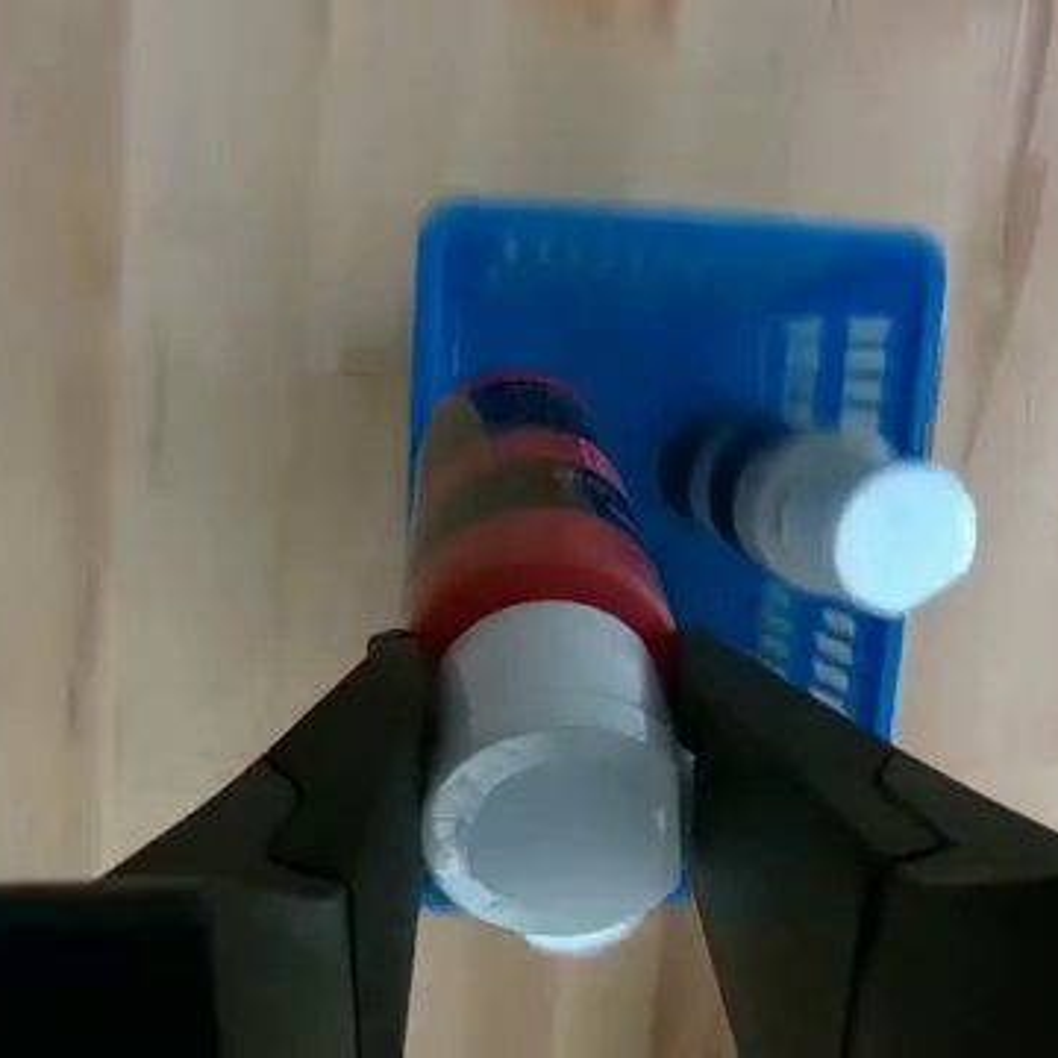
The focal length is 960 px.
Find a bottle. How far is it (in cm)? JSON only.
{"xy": [847, 515], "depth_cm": 16.3}
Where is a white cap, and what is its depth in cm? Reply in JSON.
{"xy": [553, 794], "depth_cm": 8.6}
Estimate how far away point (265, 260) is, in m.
0.239
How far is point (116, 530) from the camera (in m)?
0.247
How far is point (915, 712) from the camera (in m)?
0.287
